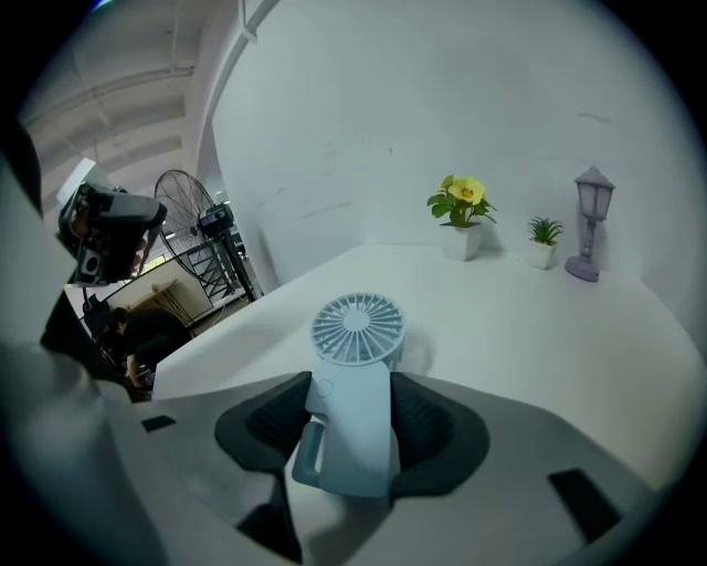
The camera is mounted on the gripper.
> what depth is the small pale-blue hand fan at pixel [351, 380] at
90mm
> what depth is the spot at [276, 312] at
267mm
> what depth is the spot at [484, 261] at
267mm
